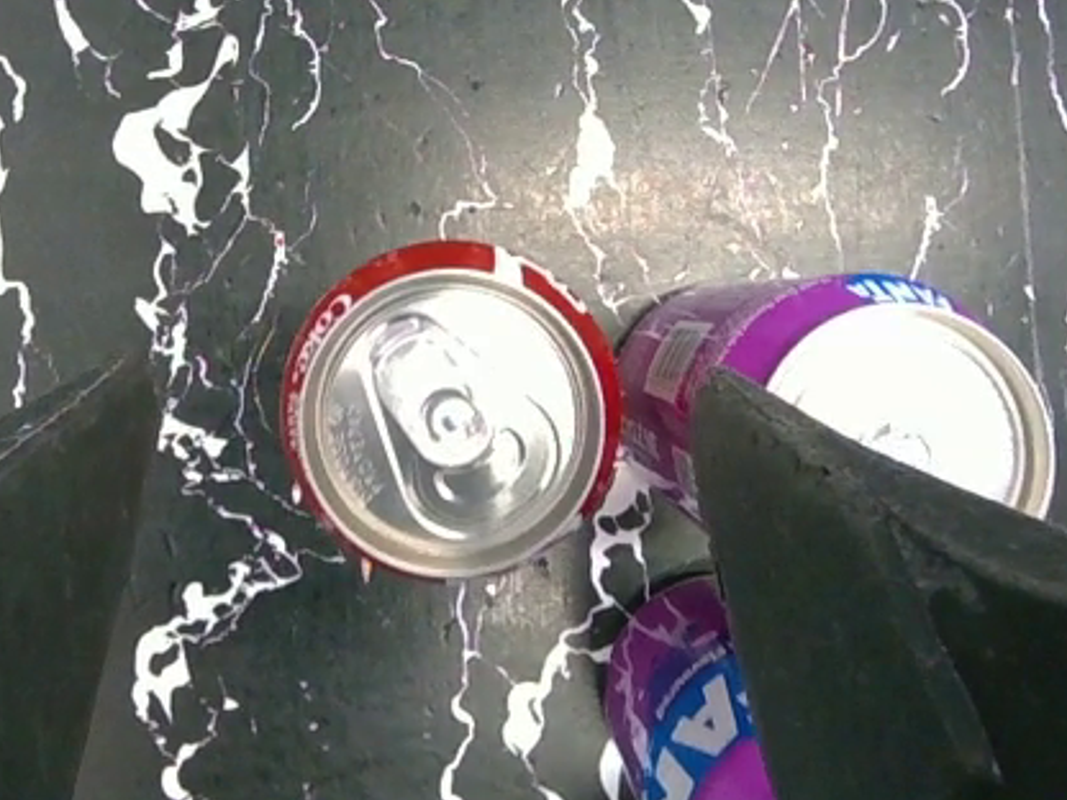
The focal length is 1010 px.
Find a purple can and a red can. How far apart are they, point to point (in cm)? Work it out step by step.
Purple can: at (873, 355), depth ≈ 17.5 cm
Red can: at (452, 388), depth ≈ 17.6 cm
Gap in the image plane ≈ 7.4 cm
Depth gap = 17.6 - 17.5 = 0.1 cm
Distance = sqrt(gap in the image plane^2 + depth gap^2) = sqrt(7.4^2 + 0.1^2) = 7.4 cm
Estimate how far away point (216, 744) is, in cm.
28.8
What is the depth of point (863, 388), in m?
0.174
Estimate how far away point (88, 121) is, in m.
0.294
